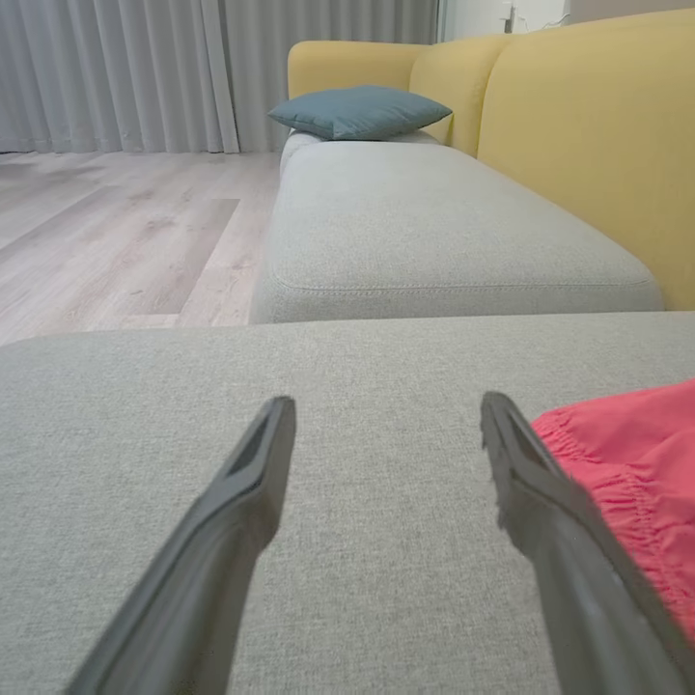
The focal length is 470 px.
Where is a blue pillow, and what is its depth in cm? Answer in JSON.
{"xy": [370, 112], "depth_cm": 150.6}
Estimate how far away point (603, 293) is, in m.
0.608
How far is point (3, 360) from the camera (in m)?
0.356
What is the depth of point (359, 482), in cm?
23.9
